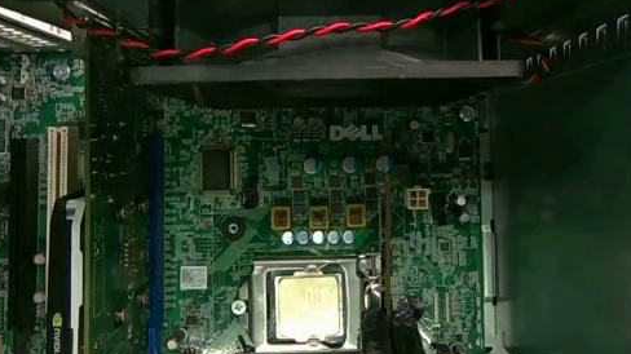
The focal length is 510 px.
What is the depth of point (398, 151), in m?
0.259
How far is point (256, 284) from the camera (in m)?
0.246
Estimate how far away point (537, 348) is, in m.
0.212
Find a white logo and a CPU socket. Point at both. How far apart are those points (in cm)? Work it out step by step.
White logo: at (353, 133), depth ≈ 25.8 cm
CPU socket: at (301, 299), depth ≈ 24.7 cm
Gap in the image plane ≈ 8.4 cm
Depth gap = 25.8 − 24.7 = 1.1 cm
Distance = √(gap in the image plane² + depth gap²) = √(8.4² + 1.1²) = 8.5 cm
